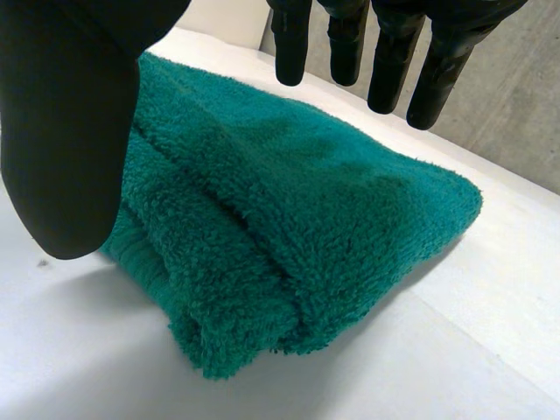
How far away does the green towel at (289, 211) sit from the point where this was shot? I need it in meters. 0.110 meters.
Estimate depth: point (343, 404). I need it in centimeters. 11.0 centimeters.
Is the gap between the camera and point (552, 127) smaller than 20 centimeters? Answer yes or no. No.
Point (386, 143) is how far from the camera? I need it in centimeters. 43.9 centimeters.
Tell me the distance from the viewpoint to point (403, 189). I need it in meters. 0.164 meters.
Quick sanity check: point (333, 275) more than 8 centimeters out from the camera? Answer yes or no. Yes.
